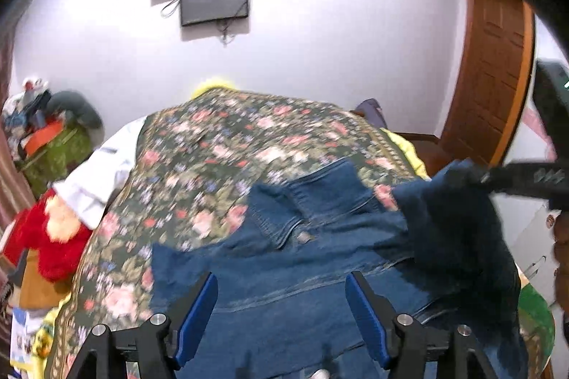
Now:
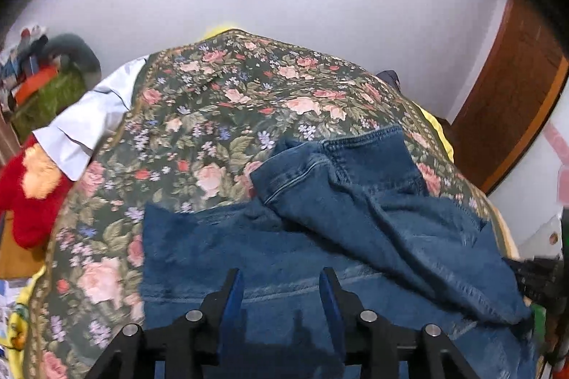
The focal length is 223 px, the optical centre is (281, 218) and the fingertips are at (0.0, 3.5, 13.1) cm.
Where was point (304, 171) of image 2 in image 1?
[271, 208]
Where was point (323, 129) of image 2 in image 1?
[287, 172]
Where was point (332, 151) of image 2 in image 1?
[292, 189]
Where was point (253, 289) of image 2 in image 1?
[235, 301]
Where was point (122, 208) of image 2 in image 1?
[136, 249]
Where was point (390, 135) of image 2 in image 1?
[338, 168]
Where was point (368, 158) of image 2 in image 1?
[323, 190]
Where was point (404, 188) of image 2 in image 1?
[358, 209]
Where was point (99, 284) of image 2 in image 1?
[118, 303]
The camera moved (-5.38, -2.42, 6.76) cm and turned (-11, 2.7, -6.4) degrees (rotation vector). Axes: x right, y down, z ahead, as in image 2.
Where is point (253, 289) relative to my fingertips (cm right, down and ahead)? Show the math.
Match in image 1: (235, 301)
Lens distortion: too large to triangulate
Estimated depth ≈ 21.8 cm
Right of the camera ≈ -2.9 cm
Down from the camera ≈ 7.3 cm
From the fingertips = (right, down, depth) - fingertips = (-2.9, 7.3, 21.8) - (0.0, 3.5, 13.1) = (-2.9, 3.8, 8.7) cm
Between the fingers? no
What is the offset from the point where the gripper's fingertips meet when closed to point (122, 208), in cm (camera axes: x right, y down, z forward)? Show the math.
Match in image 1: (136, 249)
Lens distortion: too large to triangulate
Estimated depth ≈ 24.4 cm
Right of the camera ≈ -21.5 cm
Down from the camera ≈ -1.3 cm
From the fingertips = (right, down, depth) - fingertips = (-21.5, -1.3, 24.4) - (0.0, 3.5, 13.1) = (-21.5, -4.8, 11.3) cm
Between the fingers? no
